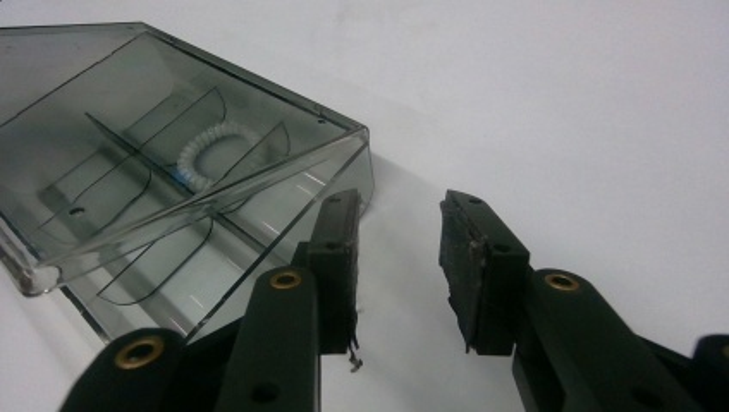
From the camera's point of view, which is nearer: the spot at column 138, row 98 or the spot at column 714, row 169?
[A] the spot at column 138, row 98
[B] the spot at column 714, row 169
B
Which one is farther, camera-wise: the spot at column 576, row 179 or the spot at column 533, row 339?
[A] the spot at column 533, row 339
[B] the spot at column 576, row 179
B
closer to camera: the spot at column 281, row 199 or the spot at column 458, row 45?
[A] the spot at column 281, row 199
[B] the spot at column 458, row 45
A
From where this photo was taken, how far away is the spot at column 306, row 153?
[A] 406 millimeters
[B] 1552 millimeters
[C] 208 millimeters
[D] 794 millimeters
C
